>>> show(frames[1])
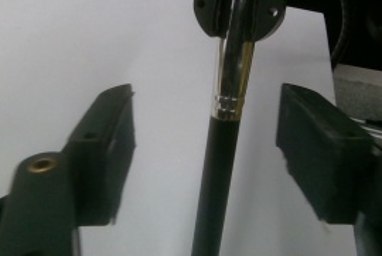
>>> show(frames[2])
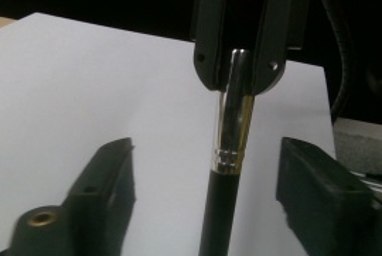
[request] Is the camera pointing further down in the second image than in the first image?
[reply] No
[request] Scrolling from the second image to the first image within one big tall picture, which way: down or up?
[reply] Down
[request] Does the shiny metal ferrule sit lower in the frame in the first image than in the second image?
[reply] No
